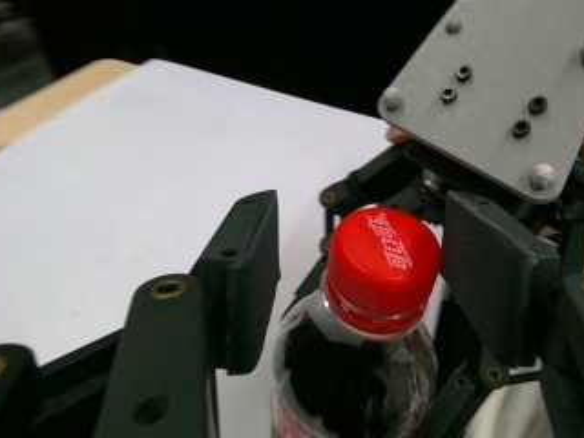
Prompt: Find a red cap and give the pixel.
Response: [382, 265]

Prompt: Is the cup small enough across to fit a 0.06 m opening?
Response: I'd need a view that shows the cup, and this one doesn't.

